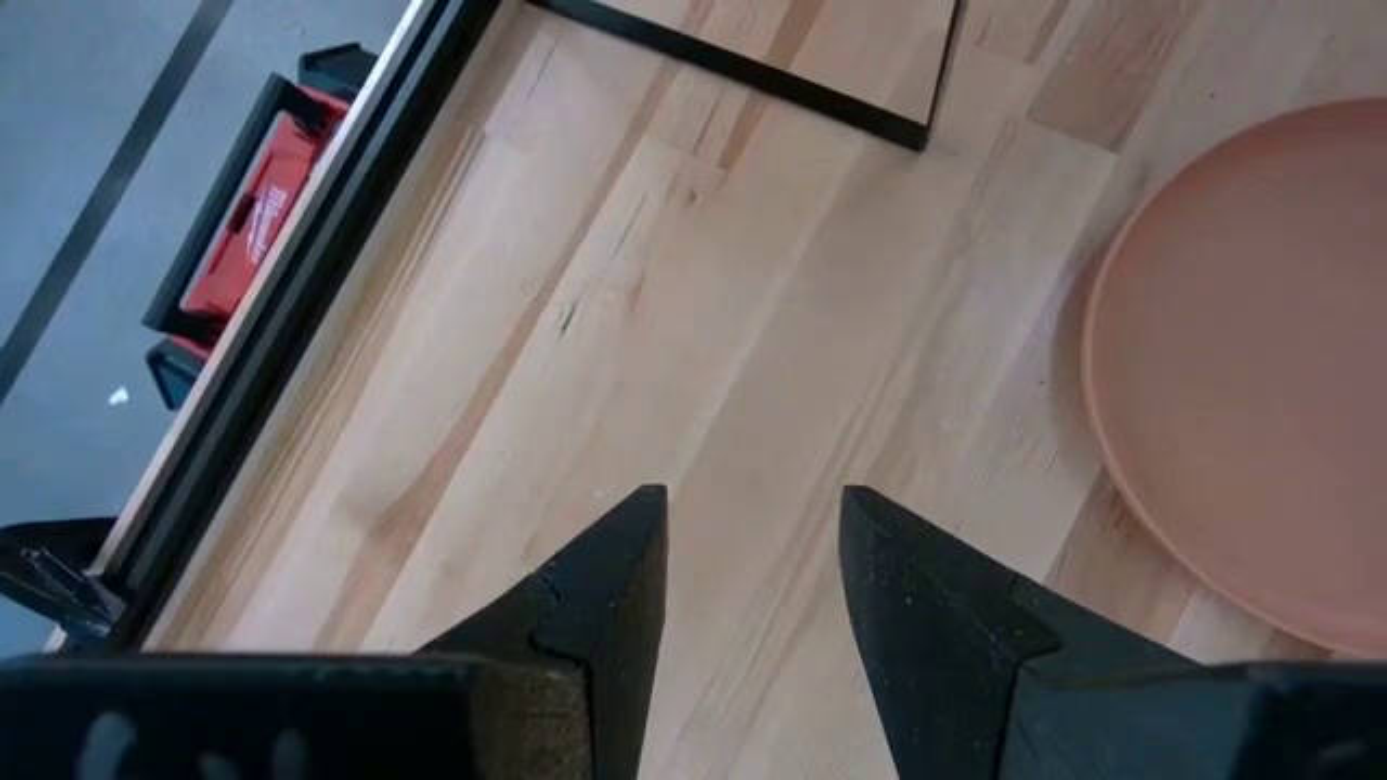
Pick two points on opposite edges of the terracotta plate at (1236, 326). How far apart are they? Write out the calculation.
Actual size ≈ 16.4 cm
Opposite edges: (1235, 137), (1235, 601)
Apparent size = 601 - 137 = 464 px
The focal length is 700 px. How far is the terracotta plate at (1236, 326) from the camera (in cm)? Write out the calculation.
Depth = focal length × actual size / apparent size = 700 × 16.4 / 464 = 24.7 cm
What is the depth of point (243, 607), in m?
0.309
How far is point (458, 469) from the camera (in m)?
0.299
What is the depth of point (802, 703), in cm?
26.2
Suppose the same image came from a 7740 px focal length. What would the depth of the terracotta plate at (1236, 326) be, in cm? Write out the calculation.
Depth = focal length × actual size / apparent size = 7740 × 16.4 / 464 = 273.6 cm
